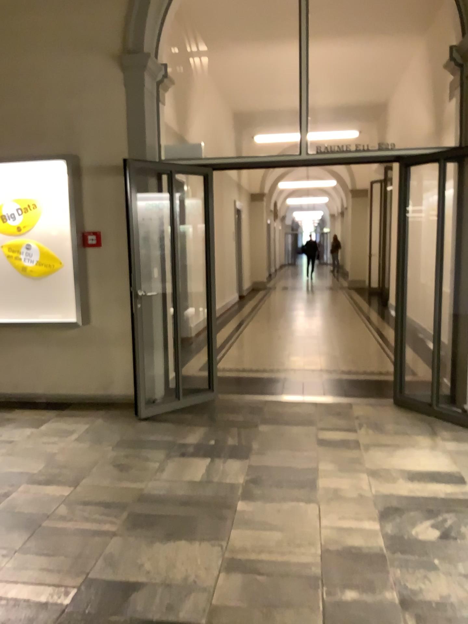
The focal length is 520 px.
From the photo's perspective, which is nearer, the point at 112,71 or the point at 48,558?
the point at 48,558

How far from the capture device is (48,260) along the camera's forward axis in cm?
472

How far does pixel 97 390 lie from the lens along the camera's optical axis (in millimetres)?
4852

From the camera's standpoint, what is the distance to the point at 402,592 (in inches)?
85.8

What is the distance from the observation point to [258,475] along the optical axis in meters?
3.28

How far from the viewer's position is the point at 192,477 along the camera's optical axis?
3270 mm

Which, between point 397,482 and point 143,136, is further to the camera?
point 143,136

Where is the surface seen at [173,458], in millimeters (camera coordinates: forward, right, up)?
(3566, -423, -1011)

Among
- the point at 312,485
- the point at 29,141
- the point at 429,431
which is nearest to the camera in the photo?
the point at 312,485

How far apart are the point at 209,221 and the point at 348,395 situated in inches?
78.3

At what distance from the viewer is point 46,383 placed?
492 cm

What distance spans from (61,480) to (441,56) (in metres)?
4.55

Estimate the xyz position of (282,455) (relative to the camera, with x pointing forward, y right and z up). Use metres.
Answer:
(3.56, 0.33, -0.99)

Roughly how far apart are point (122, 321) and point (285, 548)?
110 inches

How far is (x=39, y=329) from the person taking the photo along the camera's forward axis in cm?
487

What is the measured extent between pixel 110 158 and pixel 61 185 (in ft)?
1.63

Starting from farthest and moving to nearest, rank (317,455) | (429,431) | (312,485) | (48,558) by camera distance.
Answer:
1. (429,431)
2. (317,455)
3. (312,485)
4. (48,558)

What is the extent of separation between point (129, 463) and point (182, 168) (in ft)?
7.90

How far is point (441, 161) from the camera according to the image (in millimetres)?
4008

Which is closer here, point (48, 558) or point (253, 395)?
point (48, 558)

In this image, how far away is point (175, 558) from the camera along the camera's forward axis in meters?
2.44

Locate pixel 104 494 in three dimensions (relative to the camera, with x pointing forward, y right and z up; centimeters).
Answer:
(306, -76, -108)

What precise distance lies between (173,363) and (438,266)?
91.7 inches
